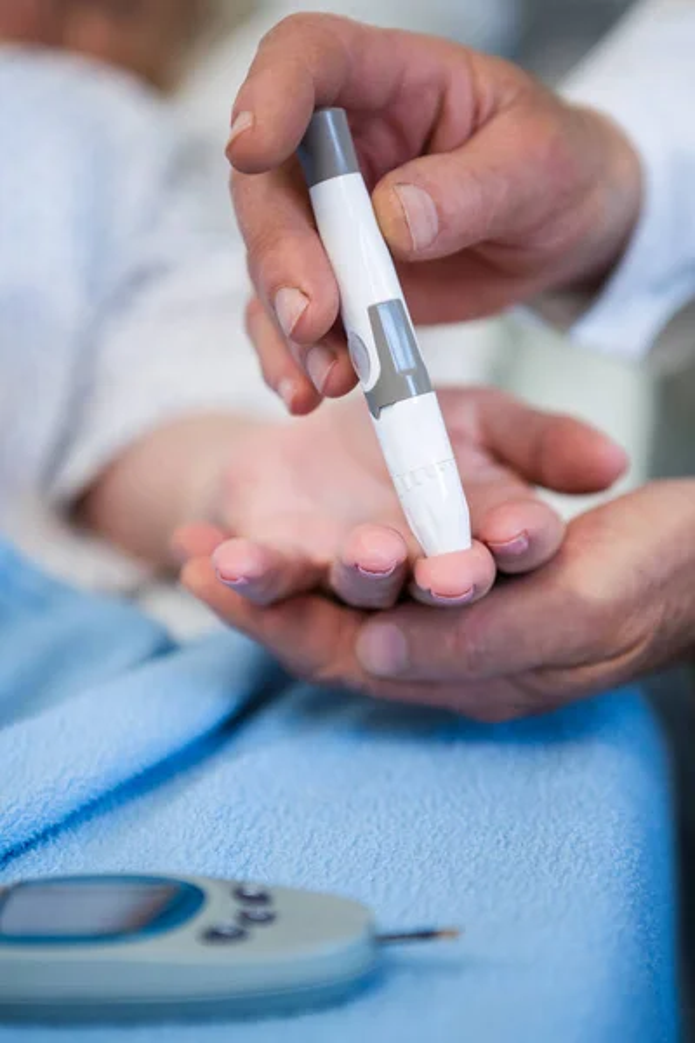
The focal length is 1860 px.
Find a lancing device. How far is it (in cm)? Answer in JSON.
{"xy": [383, 341], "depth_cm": 42.2}
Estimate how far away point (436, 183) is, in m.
0.444
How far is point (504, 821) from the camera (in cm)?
42.1
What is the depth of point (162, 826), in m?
0.418
